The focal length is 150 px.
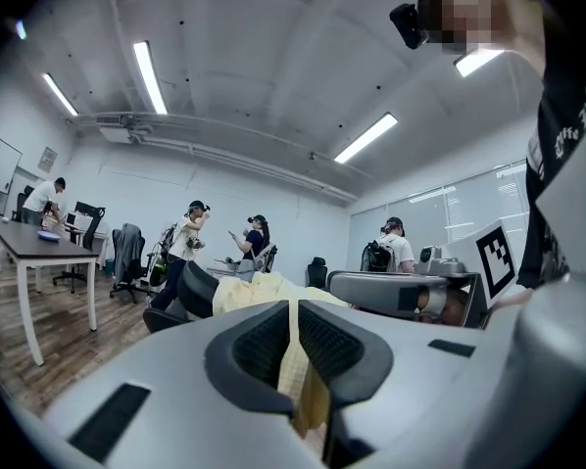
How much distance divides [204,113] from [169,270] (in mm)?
3008

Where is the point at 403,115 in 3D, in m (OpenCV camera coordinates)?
(1.924, -2.063, 1.760)

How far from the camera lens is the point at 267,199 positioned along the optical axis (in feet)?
10.377

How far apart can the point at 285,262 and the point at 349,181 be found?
2721mm

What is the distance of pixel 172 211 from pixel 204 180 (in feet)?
2.931

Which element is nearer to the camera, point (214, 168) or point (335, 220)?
point (214, 168)

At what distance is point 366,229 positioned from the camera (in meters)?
3.011

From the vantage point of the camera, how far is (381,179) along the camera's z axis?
277.8cm

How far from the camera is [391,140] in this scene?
2.358 m

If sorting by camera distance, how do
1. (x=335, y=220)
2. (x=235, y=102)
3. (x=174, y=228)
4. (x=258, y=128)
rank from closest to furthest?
1. (x=174, y=228)
2. (x=235, y=102)
3. (x=258, y=128)
4. (x=335, y=220)

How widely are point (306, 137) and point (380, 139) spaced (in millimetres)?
1586

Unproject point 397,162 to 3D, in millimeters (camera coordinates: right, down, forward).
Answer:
(2101, -1444, 2417)

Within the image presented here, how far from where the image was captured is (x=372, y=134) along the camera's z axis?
162.2cm

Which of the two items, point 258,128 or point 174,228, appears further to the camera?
point 258,128

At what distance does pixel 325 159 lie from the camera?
315.1cm

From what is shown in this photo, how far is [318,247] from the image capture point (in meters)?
3.434

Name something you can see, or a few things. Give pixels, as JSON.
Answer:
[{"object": "yellow cloth", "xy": [260, 292]}]

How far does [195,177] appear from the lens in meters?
2.649
